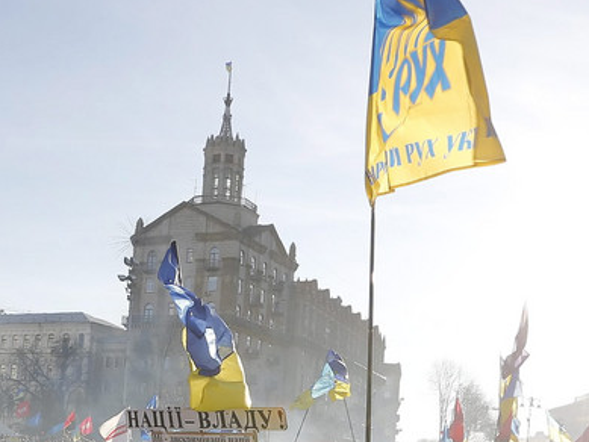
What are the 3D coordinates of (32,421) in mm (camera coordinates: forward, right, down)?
(71875, -20307, 15506)

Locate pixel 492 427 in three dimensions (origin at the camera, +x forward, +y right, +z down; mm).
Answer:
(77429, 15203, 16317)

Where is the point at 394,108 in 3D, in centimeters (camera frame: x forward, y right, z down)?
(733, 68, -79)

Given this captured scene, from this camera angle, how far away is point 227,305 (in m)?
66.7

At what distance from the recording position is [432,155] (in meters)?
6.93

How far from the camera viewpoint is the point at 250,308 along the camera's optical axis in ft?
233

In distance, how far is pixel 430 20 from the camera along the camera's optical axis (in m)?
7.22

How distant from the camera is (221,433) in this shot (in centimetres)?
1007

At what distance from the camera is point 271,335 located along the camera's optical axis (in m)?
75.6

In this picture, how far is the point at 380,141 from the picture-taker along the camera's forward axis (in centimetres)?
733

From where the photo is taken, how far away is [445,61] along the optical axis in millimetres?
7054

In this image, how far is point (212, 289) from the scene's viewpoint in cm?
6702
